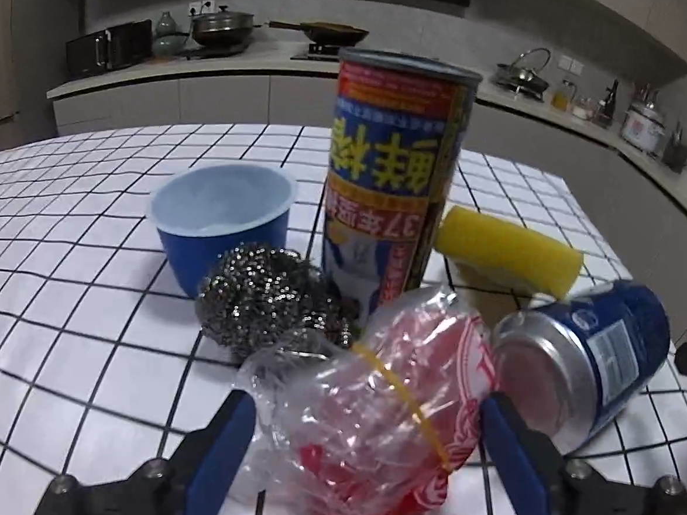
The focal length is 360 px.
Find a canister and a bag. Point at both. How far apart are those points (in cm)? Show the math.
Canister: pixel (391, 178), depth ≈ 12.2 cm
Bag: pixel (374, 419), depth ≈ 10.1 cm
Difference across the image ≈ 7.9 cm
Depth difference = 12.2 - 10.1 = 2.1 cm
Distance = sqrt(difference across the image^2 + depth difference^2) = sqrt(7.9^2 + 2.1^2) = 8.2 cm
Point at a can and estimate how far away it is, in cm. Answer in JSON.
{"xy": [597, 348], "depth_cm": 11.4}
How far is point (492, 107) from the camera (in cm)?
130.7
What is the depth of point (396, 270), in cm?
15.1
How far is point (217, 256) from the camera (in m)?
0.160
